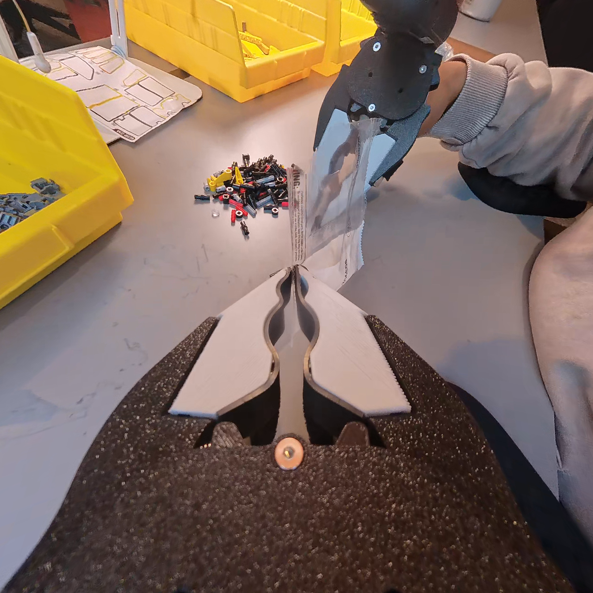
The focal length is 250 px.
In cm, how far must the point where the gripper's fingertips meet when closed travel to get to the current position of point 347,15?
72.3

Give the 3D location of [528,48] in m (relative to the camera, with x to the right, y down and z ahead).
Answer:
(0.571, -0.608, 0.611)

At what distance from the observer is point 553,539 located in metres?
0.148

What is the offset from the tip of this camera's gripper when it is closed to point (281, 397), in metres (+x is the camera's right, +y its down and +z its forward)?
(-0.011, 0.089, 0.032)

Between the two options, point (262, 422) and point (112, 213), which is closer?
point (262, 422)

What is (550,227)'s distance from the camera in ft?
1.148

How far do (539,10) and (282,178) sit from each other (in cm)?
197.2

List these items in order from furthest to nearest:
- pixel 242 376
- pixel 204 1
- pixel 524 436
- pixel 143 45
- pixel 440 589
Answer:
1. pixel 143 45
2. pixel 204 1
3. pixel 524 436
4. pixel 242 376
5. pixel 440 589

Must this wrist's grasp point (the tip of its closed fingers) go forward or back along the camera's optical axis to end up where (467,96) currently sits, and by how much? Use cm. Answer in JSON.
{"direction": "forward", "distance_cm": 10.0}

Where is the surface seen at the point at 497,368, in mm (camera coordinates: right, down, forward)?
(181, 65, 224)

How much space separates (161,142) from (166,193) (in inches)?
3.72

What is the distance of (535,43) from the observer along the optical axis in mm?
651

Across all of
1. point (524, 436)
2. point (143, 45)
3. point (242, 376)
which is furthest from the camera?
point (143, 45)

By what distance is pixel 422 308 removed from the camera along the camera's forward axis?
9.62 inches

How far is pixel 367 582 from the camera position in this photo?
0.122 feet

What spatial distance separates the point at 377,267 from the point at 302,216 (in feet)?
0.478

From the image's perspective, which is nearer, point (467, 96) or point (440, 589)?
point (440, 589)

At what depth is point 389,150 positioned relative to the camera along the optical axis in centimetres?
22.6

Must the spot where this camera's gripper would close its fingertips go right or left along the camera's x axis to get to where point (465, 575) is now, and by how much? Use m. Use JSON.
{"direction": "right", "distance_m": 0.026}

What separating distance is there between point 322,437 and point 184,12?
53.2cm

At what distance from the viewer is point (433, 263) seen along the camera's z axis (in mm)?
278

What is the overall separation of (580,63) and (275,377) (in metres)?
1.382

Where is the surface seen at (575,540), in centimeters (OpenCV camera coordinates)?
(16.9, 14.8, 15.1)

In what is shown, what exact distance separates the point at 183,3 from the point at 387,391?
1.676ft

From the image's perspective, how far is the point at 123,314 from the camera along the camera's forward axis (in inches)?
7.76

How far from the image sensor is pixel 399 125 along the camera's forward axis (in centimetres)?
21.9

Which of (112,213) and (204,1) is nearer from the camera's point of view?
(112,213)
